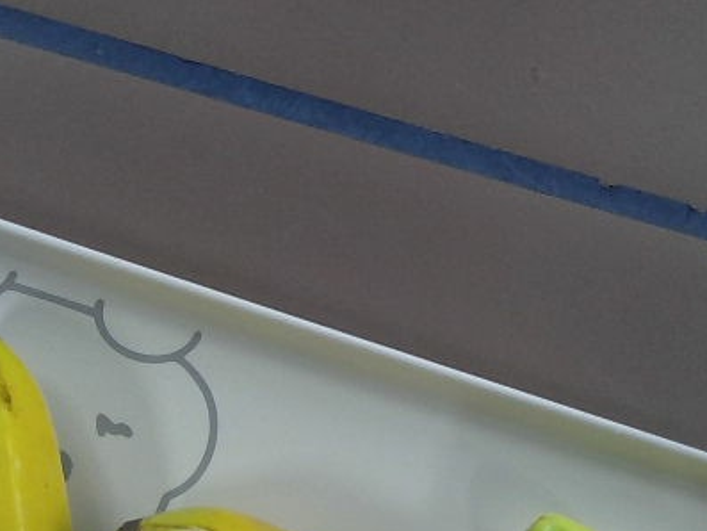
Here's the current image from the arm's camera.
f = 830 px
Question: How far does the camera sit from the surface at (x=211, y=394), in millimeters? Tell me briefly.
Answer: The surface at (x=211, y=394) has a depth from the camera of 234 mm.

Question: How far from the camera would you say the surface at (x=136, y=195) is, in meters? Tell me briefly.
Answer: In camera coordinates, the surface at (x=136, y=195) has a depth of 0.244 m.

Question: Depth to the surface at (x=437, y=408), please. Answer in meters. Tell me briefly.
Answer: The estimated depth of the surface at (x=437, y=408) from the camera is 0.243 m.

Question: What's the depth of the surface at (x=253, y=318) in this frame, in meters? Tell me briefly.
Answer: The camera sees the surface at (x=253, y=318) at a depth of 0.236 m.

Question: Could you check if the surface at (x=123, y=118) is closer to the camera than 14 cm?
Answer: no

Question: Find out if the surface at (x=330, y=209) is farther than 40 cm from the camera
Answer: no

